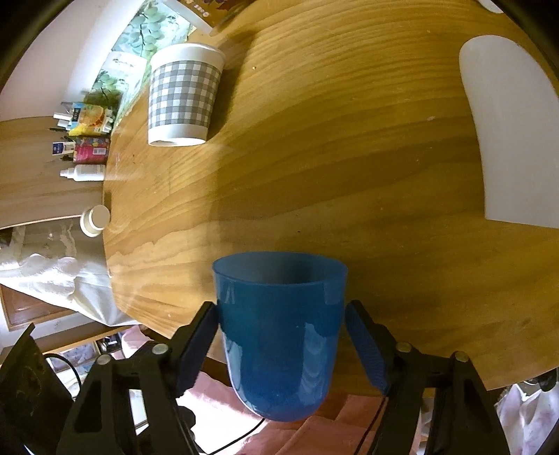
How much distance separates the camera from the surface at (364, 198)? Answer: 11.3 centimeters
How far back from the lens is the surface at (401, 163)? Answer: 9.9 centimeters
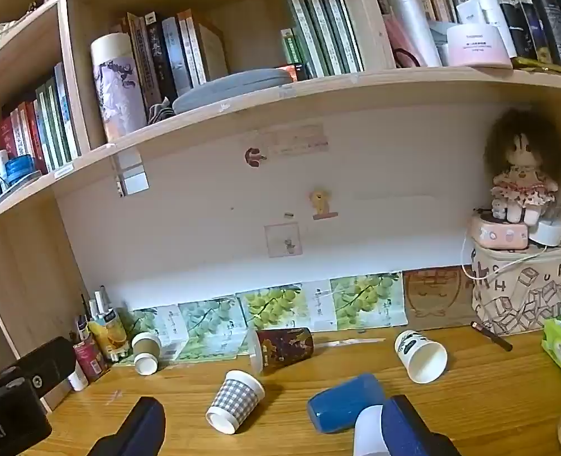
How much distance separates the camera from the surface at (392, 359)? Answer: 55.8 centimeters
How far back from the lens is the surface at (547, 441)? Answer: 28.4 centimeters
